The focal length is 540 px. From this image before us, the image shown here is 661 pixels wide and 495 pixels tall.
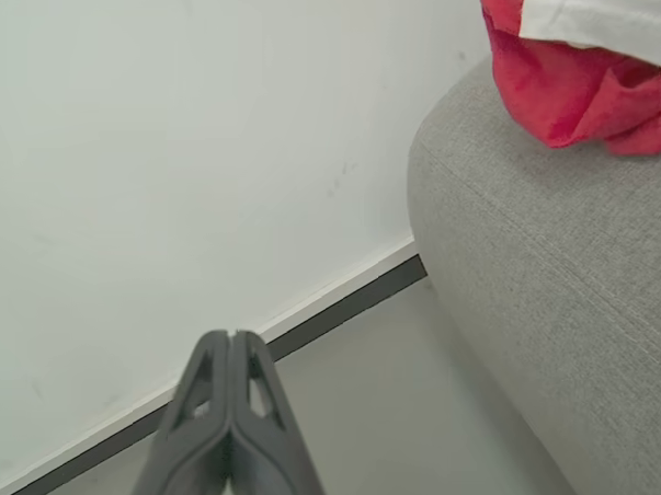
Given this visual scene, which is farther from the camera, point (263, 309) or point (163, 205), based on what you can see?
point (263, 309)

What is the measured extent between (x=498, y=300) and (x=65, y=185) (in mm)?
535

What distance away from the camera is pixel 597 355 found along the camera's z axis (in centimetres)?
26.0

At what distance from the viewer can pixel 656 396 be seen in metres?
0.230

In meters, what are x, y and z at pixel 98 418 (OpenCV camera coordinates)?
(-0.386, 0.283, 0.821)

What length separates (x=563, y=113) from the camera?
0.923 feet

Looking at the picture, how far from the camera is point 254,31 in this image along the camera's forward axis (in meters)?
0.616

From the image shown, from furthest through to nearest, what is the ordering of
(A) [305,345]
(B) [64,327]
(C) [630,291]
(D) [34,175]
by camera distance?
(A) [305,345]
(B) [64,327]
(D) [34,175]
(C) [630,291]

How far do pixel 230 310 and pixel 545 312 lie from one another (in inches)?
21.80

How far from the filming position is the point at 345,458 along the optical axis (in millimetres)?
653

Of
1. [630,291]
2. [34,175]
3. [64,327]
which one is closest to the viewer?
[630,291]

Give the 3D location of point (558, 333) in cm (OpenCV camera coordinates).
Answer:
(11.1, 4.3, 28.5)

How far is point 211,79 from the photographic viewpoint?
627mm

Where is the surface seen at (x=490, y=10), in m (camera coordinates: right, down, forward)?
(0.077, -0.117, 0.296)

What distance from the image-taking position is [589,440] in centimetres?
27.2

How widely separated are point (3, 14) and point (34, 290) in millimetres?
346

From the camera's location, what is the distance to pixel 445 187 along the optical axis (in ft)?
1.313

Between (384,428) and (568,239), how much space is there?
17.18 inches

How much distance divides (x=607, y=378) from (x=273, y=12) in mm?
511

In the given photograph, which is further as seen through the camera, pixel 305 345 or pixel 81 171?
pixel 305 345

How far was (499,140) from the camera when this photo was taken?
367 millimetres

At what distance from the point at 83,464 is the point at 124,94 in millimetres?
639

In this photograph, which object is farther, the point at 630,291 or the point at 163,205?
the point at 163,205
